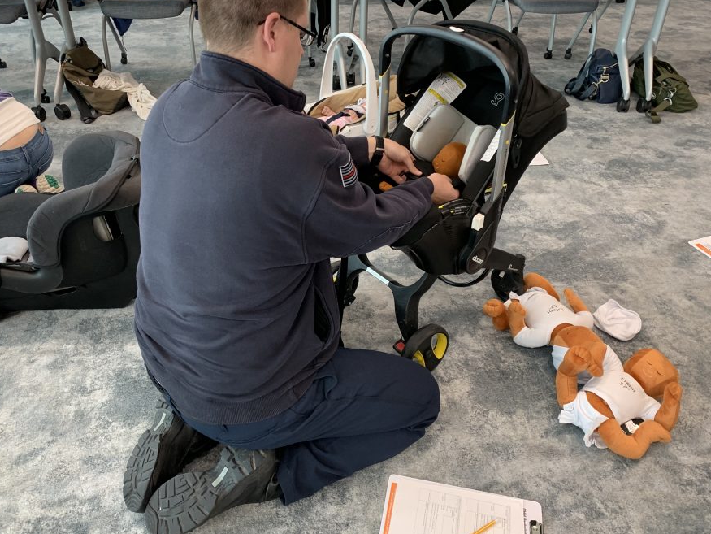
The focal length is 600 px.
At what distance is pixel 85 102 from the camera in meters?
3.58

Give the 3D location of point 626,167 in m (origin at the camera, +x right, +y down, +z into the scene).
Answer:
(1.40, -0.52, 3.15)

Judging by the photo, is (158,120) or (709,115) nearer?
(158,120)

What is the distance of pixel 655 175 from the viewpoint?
3.08m

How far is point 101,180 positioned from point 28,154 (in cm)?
83

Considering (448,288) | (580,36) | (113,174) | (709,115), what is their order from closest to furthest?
1. (113,174)
2. (448,288)
3. (709,115)
4. (580,36)

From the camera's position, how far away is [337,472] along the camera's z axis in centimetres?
158

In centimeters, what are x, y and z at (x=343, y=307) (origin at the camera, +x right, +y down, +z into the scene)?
(-4, 14, 212)

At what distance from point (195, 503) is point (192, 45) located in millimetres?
3233

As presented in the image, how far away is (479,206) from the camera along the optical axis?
1753 mm

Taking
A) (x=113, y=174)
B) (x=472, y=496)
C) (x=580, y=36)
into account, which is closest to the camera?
(x=472, y=496)

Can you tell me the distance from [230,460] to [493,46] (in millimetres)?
1227

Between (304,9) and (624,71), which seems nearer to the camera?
(304,9)

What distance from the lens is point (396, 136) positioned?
200 centimetres

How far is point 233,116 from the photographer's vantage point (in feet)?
3.57

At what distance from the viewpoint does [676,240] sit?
2.59m

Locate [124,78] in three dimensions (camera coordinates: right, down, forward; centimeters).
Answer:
(-147, -120, 378)

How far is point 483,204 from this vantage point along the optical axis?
1.76 meters

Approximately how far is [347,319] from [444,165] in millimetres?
657

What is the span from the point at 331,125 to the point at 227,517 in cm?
142

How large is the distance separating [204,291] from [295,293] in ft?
0.71

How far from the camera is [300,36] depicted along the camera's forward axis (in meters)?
1.22

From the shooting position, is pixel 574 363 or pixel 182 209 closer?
pixel 182 209
